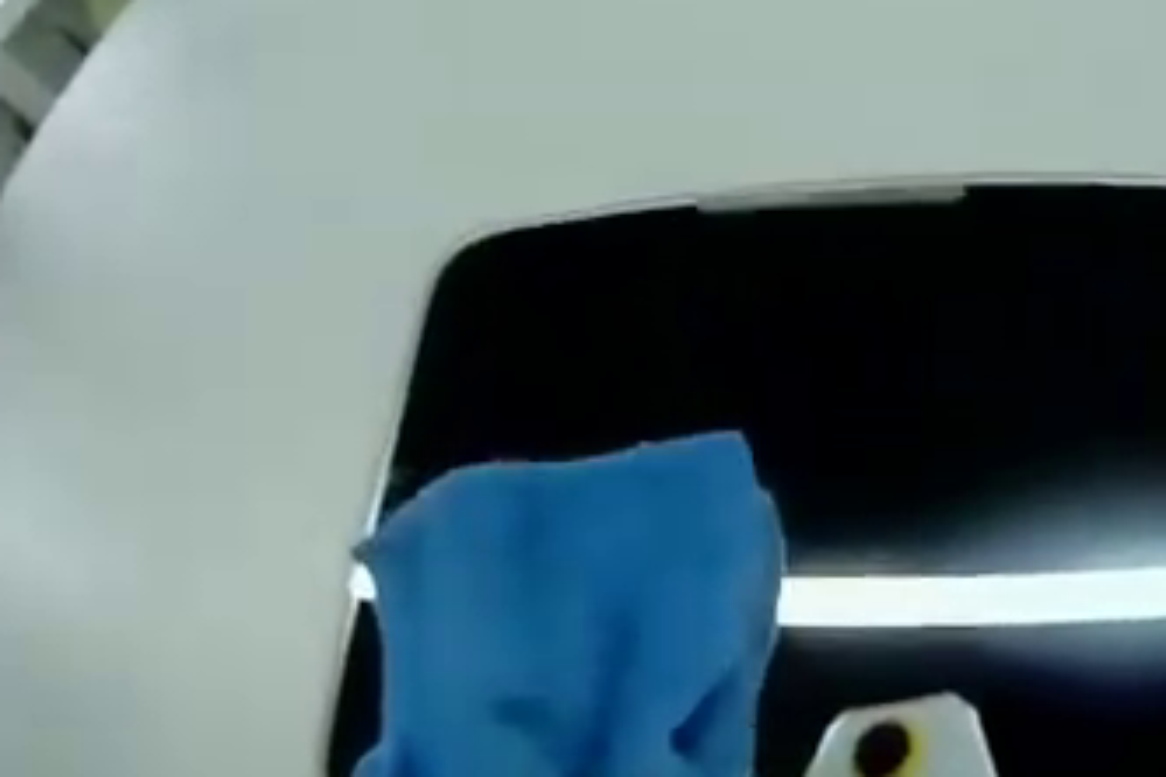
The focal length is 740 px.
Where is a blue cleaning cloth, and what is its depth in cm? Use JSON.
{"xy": [579, 614], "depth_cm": 11.1}
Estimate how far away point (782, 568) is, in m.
0.118
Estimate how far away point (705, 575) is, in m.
0.113
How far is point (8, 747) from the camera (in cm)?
24.0
